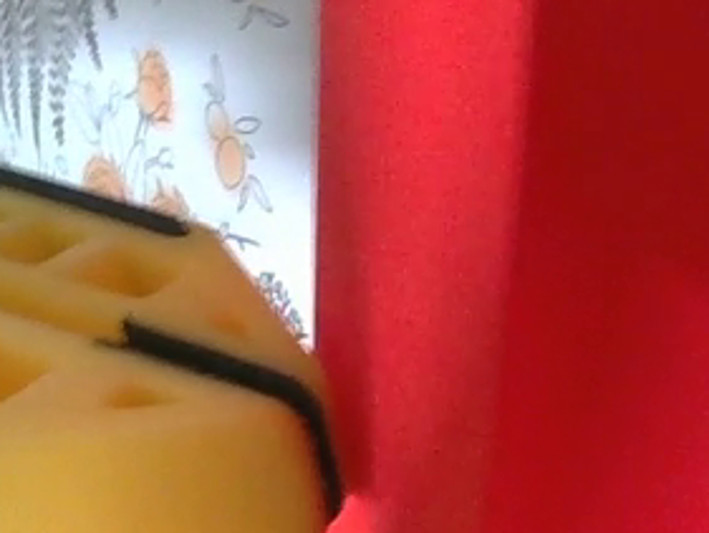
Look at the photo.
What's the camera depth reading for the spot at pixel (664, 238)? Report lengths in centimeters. 12.9 centimetres
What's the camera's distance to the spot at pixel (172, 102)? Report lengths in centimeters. 24.1 centimetres
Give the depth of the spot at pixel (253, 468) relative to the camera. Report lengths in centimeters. 8.7 centimetres
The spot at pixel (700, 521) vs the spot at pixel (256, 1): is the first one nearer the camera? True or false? True
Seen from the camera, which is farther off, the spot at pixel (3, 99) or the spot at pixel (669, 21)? The spot at pixel (3, 99)
